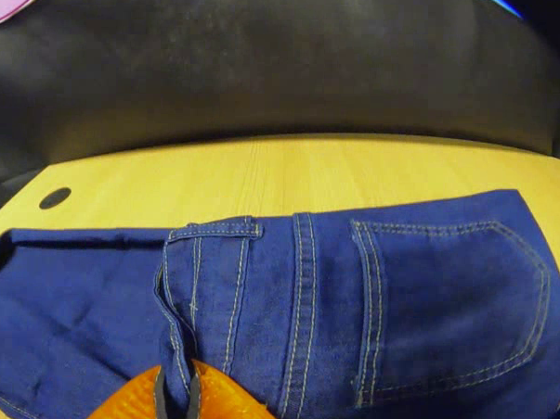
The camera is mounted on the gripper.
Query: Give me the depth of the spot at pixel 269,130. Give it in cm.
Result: The depth is 41.4 centimeters.
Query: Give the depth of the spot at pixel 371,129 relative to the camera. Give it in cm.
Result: Estimated at 41.5 centimeters.
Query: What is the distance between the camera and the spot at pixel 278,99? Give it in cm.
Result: The depth is 37.9 centimeters.
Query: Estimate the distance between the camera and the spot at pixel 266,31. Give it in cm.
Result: About 31.1 centimeters.
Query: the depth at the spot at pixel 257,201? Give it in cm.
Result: It's about 32.3 centimeters away.
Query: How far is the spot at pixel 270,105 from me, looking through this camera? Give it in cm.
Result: Close to 38.4 centimeters.
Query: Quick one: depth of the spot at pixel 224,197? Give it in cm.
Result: Around 33.0 centimeters.
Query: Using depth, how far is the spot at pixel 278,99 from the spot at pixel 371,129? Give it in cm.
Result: Estimated: 14.3 centimeters.
